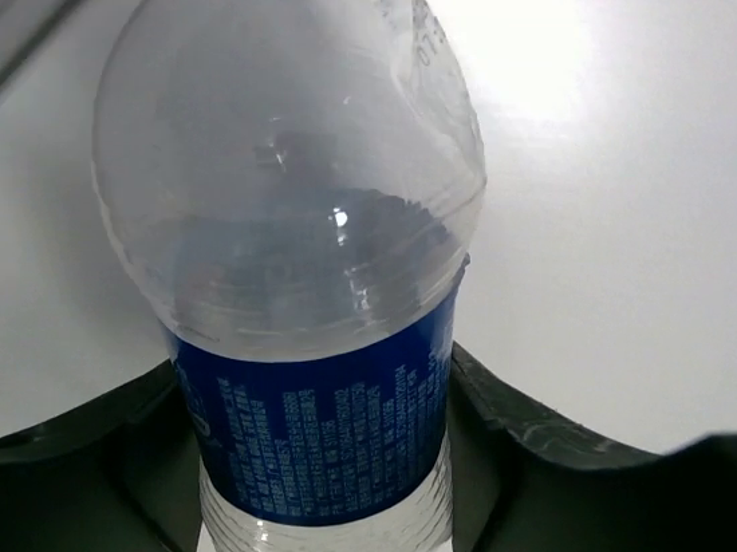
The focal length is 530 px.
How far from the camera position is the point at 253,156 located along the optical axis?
14.7cm

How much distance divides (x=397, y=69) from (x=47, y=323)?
0.142 meters

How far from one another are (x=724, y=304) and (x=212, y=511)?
0.612 ft

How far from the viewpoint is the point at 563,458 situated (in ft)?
0.211

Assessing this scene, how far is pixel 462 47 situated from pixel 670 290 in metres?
0.114

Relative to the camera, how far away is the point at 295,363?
81 mm

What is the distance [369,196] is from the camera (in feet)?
0.507

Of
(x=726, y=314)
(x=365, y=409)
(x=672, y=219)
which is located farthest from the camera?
(x=726, y=314)

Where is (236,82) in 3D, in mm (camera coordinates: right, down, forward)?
(-35, -52, 141)

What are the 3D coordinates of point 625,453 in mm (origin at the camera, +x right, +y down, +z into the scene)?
(35, 24, 72)

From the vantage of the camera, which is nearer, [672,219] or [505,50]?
[505,50]

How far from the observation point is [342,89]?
145 mm

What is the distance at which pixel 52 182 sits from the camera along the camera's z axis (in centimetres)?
15.2

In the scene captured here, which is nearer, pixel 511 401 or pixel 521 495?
pixel 521 495

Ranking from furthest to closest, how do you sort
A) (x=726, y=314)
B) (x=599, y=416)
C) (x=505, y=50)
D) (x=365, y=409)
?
(x=599, y=416)
(x=726, y=314)
(x=505, y=50)
(x=365, y=409)

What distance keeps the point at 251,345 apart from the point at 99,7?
0.346ft

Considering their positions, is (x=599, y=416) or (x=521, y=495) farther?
(x=599, y=416)

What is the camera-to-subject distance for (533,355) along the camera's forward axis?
198 millimetres

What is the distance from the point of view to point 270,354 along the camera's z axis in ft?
0.268

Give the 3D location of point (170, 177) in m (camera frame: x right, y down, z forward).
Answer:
(-0.056, -0.028, 0.147)

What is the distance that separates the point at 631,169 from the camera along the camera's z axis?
0.541 ft

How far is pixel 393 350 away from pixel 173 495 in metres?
0.050

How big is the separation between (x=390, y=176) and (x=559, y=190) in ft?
0.179
